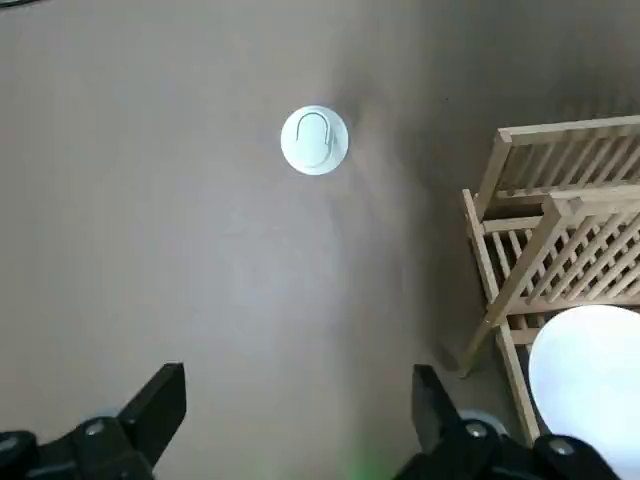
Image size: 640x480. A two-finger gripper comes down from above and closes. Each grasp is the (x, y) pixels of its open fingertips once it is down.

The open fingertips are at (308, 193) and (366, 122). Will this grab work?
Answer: No

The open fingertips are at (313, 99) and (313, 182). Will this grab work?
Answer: Yes

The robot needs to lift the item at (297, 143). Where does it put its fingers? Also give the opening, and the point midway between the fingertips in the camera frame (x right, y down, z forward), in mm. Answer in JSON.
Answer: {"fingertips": [[287, 176], [343, 103]], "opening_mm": 81, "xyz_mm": [-6, -94, 348]}

